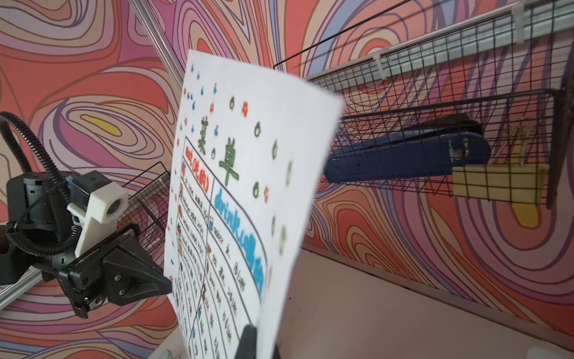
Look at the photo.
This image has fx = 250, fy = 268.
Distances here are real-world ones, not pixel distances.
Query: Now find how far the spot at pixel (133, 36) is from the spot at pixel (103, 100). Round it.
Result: 20 cm.
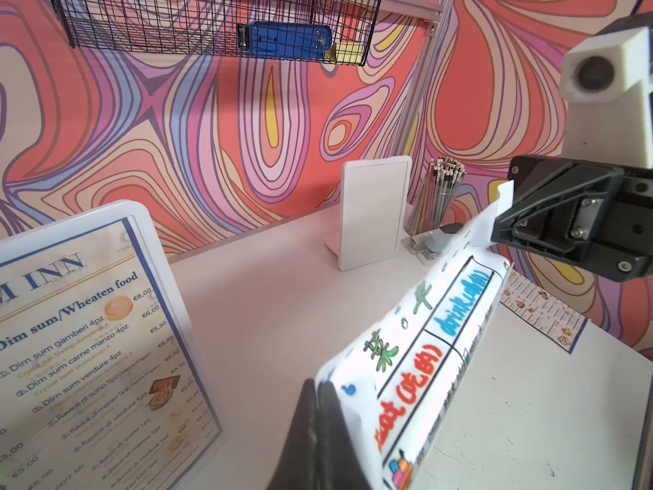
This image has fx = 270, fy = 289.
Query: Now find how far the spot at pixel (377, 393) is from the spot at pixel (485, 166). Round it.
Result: 78 cm.
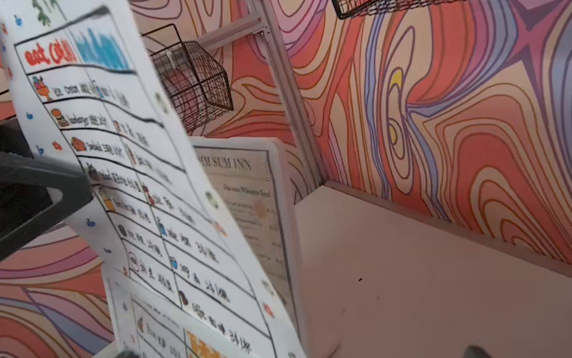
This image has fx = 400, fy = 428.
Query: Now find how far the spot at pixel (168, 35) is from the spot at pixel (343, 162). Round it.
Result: 44 cm.
